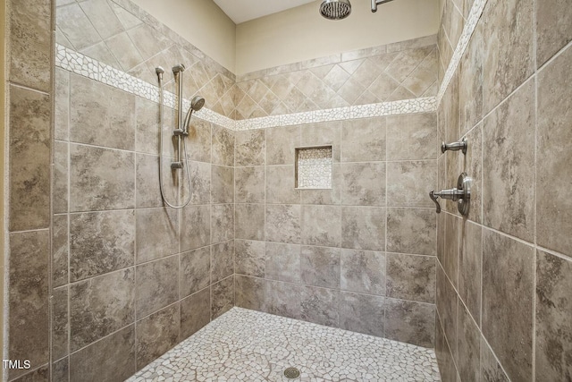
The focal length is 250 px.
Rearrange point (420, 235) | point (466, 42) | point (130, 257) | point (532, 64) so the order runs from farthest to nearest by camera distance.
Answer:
point (420, 235) > point (130, 257) > point (466, 42) > point (532, 64)

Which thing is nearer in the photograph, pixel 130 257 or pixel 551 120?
pixel 551 120

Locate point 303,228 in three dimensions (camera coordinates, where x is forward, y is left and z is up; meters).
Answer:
(2.03, -0.14, -0.31)

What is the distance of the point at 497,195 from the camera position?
676 mm

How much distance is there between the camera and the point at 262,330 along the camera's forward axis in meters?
1.90

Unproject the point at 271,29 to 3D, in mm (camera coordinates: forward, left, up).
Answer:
(2180, 130, 1419)

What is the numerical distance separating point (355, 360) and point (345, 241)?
76 centimetres

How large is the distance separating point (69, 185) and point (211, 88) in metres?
1.25

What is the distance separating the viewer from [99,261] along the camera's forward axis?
126 centimetres

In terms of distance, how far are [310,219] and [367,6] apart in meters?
1.68

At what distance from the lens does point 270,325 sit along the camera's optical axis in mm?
1977

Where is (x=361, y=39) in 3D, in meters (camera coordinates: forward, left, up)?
(1.88, -0.57, 1.15)

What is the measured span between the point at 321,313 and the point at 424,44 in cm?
212

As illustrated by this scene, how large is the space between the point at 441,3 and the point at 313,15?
93 cm

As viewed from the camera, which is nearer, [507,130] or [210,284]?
[507,130]

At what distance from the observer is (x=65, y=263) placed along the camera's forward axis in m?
1.13

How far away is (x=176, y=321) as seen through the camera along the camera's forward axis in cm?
171

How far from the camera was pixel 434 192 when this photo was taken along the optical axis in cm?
117

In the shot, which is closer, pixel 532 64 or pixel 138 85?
pixel 532 64

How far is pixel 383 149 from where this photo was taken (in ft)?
5.88

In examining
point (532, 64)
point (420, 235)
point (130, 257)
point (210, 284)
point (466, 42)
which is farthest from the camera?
point (210, 284)

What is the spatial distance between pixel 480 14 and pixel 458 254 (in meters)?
0.90

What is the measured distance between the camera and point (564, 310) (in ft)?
1.34
